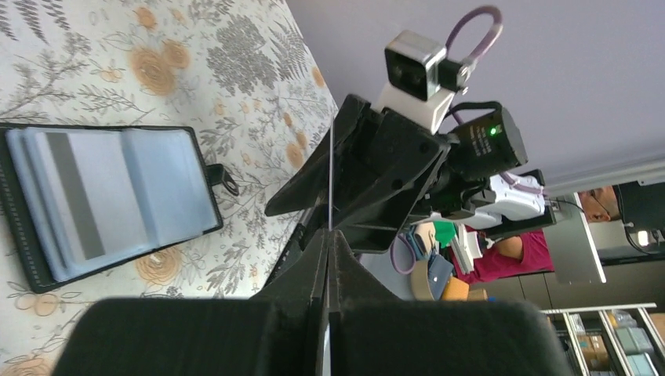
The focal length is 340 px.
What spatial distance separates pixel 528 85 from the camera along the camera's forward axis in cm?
63.6

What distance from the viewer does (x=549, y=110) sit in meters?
0.656

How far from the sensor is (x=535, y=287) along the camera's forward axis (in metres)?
4.077

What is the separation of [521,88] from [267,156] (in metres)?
0.514

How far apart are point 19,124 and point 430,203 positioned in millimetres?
364

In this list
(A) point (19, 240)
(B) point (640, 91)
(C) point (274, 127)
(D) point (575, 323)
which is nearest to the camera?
(A) point (19, 240)

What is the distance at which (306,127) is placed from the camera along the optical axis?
547 millimetres

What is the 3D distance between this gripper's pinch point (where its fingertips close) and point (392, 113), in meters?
0.163

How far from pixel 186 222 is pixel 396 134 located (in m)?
0.194

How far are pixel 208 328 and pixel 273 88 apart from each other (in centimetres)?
49.4

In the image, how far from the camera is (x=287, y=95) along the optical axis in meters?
0.522

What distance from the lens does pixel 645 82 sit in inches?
23.21

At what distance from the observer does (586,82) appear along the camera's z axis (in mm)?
610

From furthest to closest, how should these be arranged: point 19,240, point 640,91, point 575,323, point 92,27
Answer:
1. point 575,323
2. point 640,91
3. point 92,27
4. point 19,240

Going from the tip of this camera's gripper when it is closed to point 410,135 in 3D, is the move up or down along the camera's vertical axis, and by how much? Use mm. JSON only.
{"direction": "up", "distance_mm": 64}

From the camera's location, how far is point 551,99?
64.4cm

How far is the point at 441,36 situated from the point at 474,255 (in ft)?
3.447

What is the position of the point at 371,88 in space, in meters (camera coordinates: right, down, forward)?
(0.079, -0.220, 0.722)

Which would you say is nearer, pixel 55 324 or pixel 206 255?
pixel 55 324

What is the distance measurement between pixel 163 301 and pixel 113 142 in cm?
27.0

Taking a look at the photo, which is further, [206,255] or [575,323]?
[575,323]

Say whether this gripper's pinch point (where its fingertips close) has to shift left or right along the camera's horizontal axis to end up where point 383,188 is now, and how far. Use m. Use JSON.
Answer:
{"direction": "right", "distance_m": 0.039}

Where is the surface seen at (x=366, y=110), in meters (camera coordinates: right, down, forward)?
(0.027, -0.068, 0.280)

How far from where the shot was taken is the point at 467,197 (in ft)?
1.243

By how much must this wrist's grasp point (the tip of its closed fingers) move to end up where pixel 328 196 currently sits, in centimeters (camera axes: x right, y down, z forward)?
(-0.2, -1.5, 14.9)

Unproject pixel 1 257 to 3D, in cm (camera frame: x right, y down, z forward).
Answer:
(-18.9, 3.7, 18.9)

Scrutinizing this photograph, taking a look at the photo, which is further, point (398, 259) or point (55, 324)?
point (398, 259)
